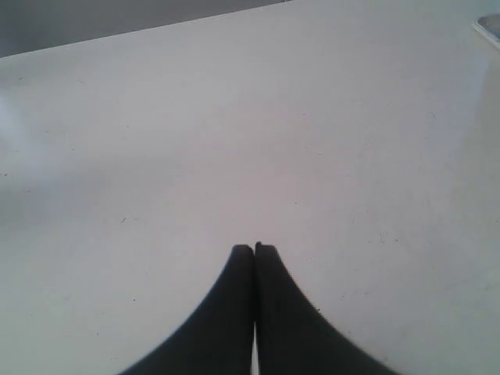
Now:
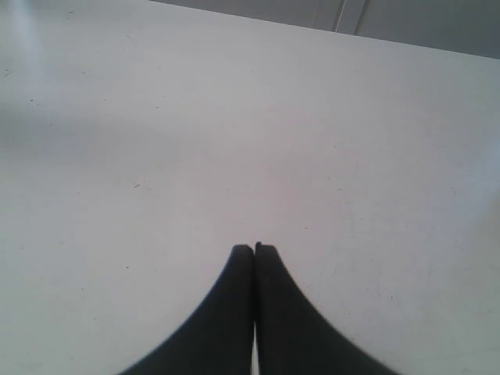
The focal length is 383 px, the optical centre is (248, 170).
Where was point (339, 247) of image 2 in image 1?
[334, 209]
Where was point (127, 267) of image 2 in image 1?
[134, 299]
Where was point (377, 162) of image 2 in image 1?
[353, 114]
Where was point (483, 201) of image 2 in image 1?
[467, 114]
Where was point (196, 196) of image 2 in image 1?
[183, 208]
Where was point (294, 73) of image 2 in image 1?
[250, 56]
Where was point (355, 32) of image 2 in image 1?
out of view
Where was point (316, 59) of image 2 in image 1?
[268, 35]
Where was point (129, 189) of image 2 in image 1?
[118, 224]
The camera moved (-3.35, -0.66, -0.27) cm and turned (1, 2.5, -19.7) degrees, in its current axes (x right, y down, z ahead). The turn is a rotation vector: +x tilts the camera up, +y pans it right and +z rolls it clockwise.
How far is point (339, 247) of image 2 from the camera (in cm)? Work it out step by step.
Same point in image 1: (334, 209)
Lens distortion: small
Without the rotation = (334, 209) rotated by (-1, -2.5, 19.7) degrees = (298, 239)
Shift in x = 298 - 339 = -41 px
Pixels from centre = 298 - 248 = 50 px
Depth = (focal length · move right - pixels from centre · move ahead) / shift = (383 · (-3.35) - 50 · (-0.27)) / (-41) = (-1283.05 - (-13.5)) / (-41) = -1269.55 / (-41) = 31.0 cm
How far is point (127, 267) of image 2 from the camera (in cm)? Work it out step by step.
Same point in image 1: (134, 299)
Lens distortion: small
Without the rotation = (134, 299) rotated by (-1, -2.5, 19.7) degrees = (76, 259)
Shift in x = 76 - 127 = -51 px
Pixels from centre = 76 - 248 = -172 px
Depth = (focal length · move right - pixels from centre · move ahead) / shift = (383 · (-3.35) - (-172) · (-0.27)) / (-51) = (-1283.05 - 46.44) / (-51) = -1329.49 / (-51) = 26.1 cm
